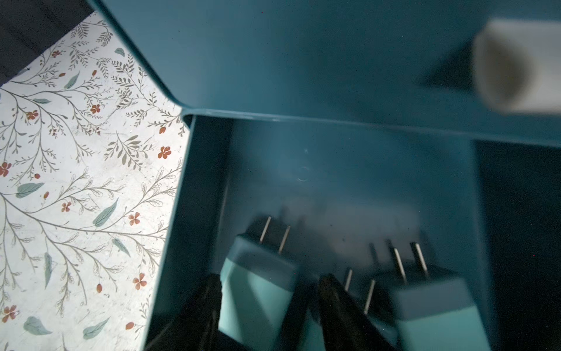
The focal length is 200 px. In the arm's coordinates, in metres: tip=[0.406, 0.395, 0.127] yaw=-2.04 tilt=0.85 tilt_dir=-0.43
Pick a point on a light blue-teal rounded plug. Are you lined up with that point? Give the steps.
Light blue-teal rounded plug: at (258, 291)
Going straight down, the gripper lands at: (275, 283)
Error right in the picture ≈ -0.008 m
Error up in the picture ≈ -0.003 m
Picture right, in the arm's axes = (cos(yaw), sin(yaw)) = (cos(-2.04), sin(-2.04)) = (-0.452, -0.892)
Picture up, in the arm's axes = (-sin(yaw), cos(yaw)) = (0.892, -0.452)
Move = error right × picture right + error up × picture up = -0.008 × (-0.452, -0.892) + (-0.003) × (0.892, -0.452) = (0.001, 0.008) m
New position = tip + move = (0.406, 0.395) + (0.001, 0.008) = (0.407, 0.403) m
Length of the move = √(0.001² + 0.008²) = 0.008 m
Lined up (within 0.02 m)? 0.008 < 0.02, so yes
